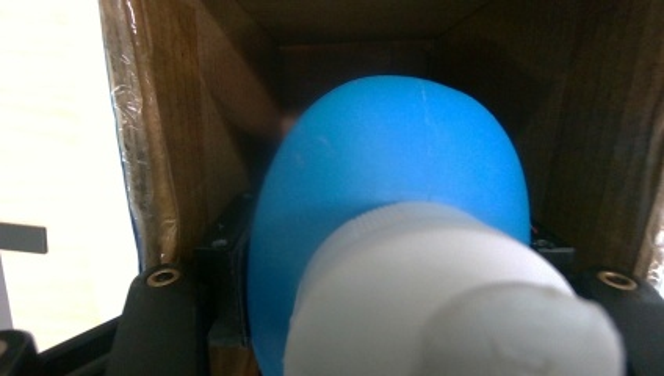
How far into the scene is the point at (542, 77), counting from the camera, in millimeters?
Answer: 97 millimeters
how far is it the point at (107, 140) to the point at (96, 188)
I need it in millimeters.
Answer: 38 millimeters
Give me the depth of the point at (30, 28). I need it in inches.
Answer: 8.9 inches
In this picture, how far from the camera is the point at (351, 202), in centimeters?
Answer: 7.2 centimeters
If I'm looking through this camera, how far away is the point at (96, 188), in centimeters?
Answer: 24.4 centimeters
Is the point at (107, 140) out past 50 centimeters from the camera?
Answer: nope
